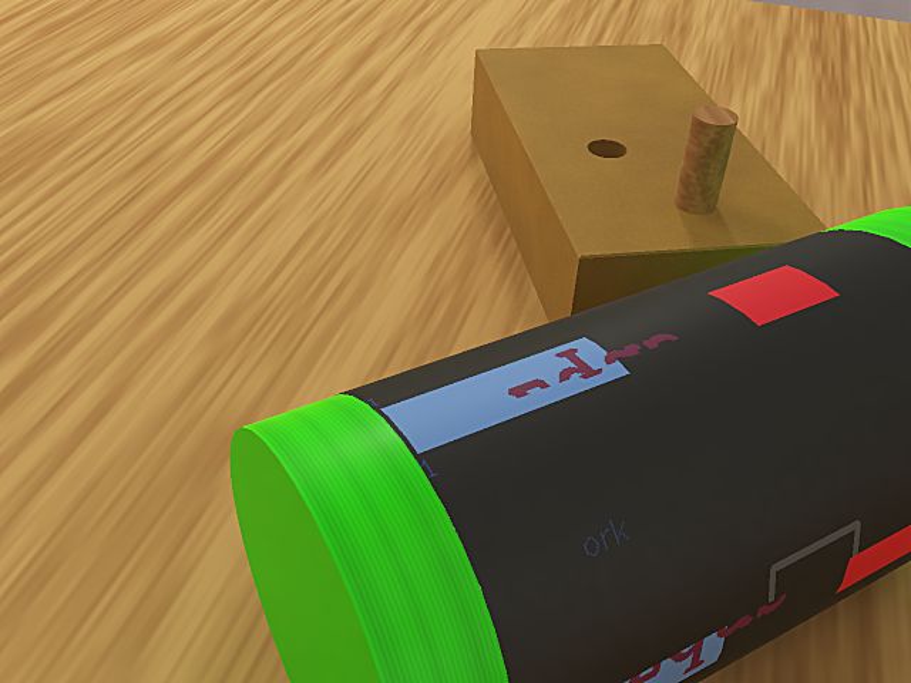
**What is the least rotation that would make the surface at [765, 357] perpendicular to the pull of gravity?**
14°

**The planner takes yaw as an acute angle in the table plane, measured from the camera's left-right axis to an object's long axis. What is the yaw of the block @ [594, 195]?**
80°

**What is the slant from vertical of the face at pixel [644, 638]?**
22°

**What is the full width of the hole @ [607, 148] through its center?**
11 millimetres

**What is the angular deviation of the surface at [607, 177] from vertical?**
90°

